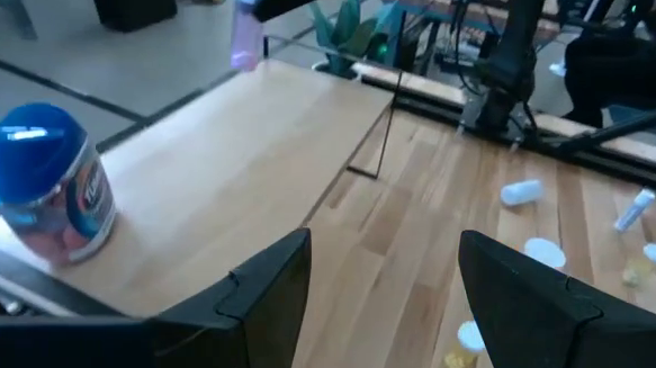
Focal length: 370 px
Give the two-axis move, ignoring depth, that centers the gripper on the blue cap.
In the wrist camera view, aligning the jaws with the blue cap takes a move of 18.9 cm left and 1.3 cm up.

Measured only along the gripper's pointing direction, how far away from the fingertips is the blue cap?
Depth-wise, along the approach, the blue cap lies in front of the fingers by 10.1 cm.

